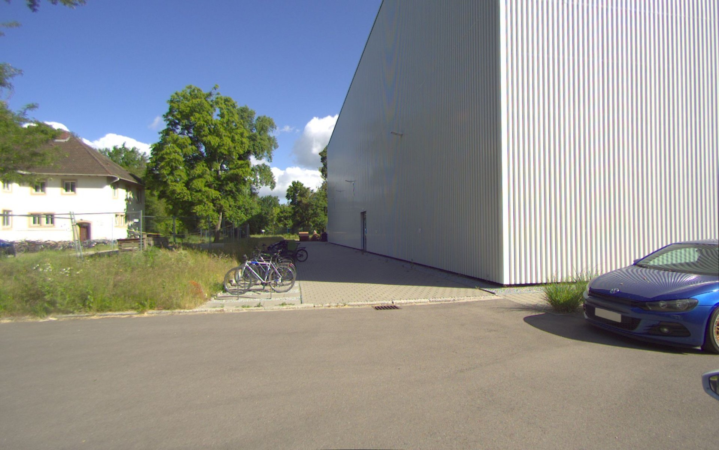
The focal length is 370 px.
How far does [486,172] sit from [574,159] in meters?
2.33

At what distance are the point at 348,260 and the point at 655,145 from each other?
482 inches

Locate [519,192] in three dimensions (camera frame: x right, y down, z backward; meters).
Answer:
(4.05, -0.87, -9.49)

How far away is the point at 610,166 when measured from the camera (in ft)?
32.8

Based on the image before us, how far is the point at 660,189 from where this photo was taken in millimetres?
10328

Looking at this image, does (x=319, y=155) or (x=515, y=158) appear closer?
(x=515, y=158)

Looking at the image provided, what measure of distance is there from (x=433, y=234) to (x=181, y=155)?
42375mm

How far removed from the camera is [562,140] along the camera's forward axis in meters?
9.77

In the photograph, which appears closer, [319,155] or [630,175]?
[630,175]

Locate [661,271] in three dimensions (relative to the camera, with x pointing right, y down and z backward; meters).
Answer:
(4.25, 0.60, -5.24)

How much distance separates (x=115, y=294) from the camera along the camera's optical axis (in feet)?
24.2

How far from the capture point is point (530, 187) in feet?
31.4

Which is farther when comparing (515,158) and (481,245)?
(481,245)

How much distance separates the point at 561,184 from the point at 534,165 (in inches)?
36.6

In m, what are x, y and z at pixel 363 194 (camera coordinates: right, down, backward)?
(0.08, -2.31, -27.05)

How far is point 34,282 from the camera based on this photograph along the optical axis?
23.5ft

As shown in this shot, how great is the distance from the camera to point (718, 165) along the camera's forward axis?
35.0 feet

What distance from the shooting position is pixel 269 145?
62114mm

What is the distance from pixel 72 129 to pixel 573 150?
6374 centimetres

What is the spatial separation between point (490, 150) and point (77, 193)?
43533 mm

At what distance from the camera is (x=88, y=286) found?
7.20 meters

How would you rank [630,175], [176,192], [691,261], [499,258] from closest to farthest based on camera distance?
1. [691,261]
2. [499,258]
3. [630,175]
4. [176,192]

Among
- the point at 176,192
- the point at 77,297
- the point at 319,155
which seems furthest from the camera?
the point at 319,155
